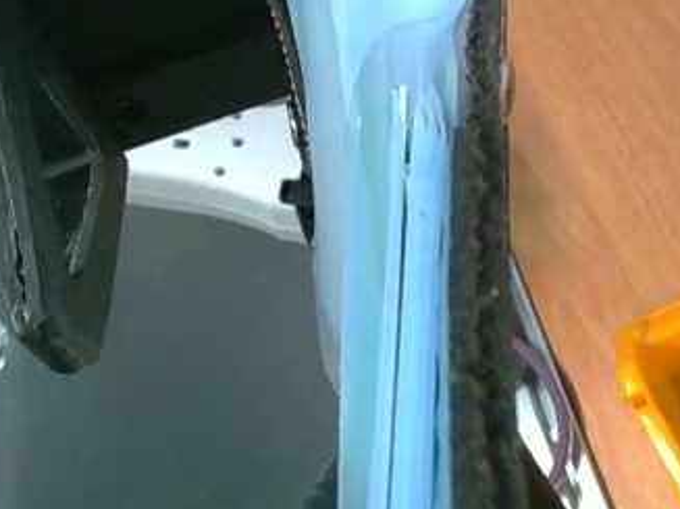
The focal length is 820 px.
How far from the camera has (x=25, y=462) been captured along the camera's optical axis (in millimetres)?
683

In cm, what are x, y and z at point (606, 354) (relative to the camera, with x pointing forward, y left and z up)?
(45.3, -15.0, -5.6)

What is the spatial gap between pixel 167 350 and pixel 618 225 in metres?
0.353

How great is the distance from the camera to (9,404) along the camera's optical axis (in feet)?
2.378

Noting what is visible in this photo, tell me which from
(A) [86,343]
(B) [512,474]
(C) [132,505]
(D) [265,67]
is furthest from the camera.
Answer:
(C) [132,505]

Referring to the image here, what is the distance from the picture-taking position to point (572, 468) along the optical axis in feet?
1.445

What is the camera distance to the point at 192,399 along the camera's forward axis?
0.611m

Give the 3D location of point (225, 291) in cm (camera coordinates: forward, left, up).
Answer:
(63.7, 8.5, -2.7)

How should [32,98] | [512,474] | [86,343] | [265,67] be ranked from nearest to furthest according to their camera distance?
[512,474] < [86,343] < [32,98] < [265,67]

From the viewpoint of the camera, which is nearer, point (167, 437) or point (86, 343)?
point (86, 343)

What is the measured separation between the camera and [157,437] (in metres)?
0.615

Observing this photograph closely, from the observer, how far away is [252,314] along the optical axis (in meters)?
0.613

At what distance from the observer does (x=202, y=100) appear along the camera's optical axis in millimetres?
187

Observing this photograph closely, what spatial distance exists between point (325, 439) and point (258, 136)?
0.695 ft

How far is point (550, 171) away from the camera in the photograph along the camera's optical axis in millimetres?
522

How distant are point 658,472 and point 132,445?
0.378 m

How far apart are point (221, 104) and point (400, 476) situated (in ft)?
0.462

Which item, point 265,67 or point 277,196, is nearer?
point 265,67

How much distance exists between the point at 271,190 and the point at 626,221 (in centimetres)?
21.5

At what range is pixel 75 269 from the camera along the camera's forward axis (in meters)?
0.134

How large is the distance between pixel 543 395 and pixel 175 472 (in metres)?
0.270

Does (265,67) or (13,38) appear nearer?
(13,38)

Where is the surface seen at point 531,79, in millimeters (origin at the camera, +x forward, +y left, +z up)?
(560, -135, 123)
